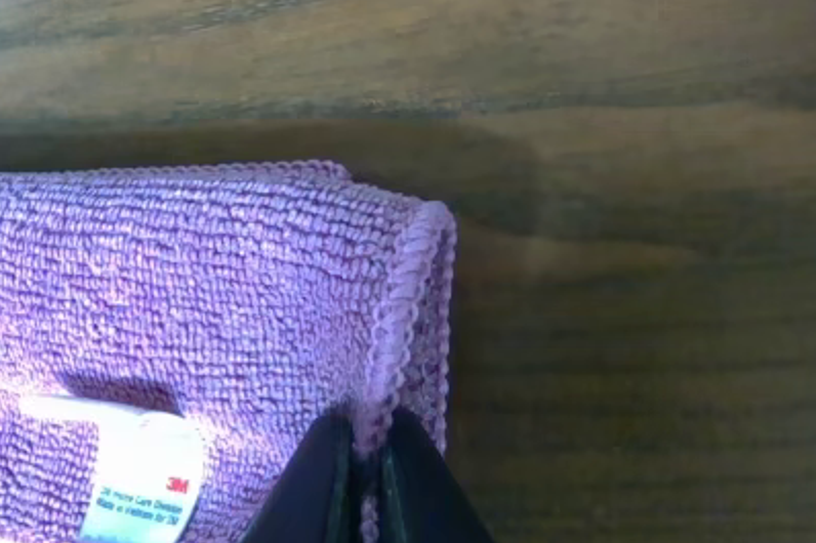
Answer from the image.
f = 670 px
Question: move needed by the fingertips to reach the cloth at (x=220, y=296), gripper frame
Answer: 2.1 cm to the left; 1.9 cm up; 1.6 cm forward

